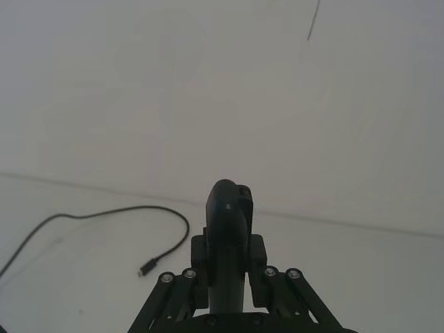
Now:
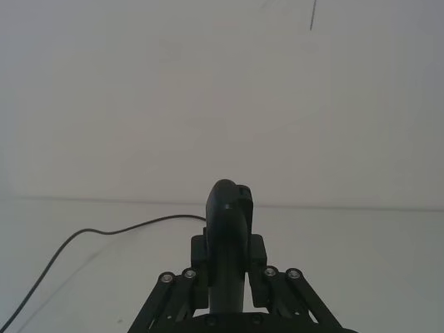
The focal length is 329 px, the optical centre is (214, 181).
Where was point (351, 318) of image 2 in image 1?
hidden
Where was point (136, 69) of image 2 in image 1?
[126, 51]
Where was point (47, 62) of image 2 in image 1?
[31, 29]
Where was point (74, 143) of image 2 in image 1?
[50, 119]
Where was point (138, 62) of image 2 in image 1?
[129, 44]
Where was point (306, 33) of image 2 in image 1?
[304, 40]
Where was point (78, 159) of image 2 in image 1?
[52, 137]
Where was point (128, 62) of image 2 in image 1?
[119, 42]
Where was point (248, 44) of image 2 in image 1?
[245, 42]
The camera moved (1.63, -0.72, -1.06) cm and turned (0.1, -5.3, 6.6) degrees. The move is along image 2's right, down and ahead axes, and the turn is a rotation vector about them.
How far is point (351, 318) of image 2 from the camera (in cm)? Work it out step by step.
Match in image 1: hidden, so can't triangulate
Estimated depth ~ 38.6 cm
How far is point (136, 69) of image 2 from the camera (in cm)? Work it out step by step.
Match in image 1: (126, 51)
Lens distortion: small
With the camera's turn undone = (126, 51) rotated by (-0.1, 5.3, -6.6) degrees = (144, 64)
Parallax in x = 144 - 136 = 8 px, too small to triangulate
Estimated depth ~ 60.1 cm
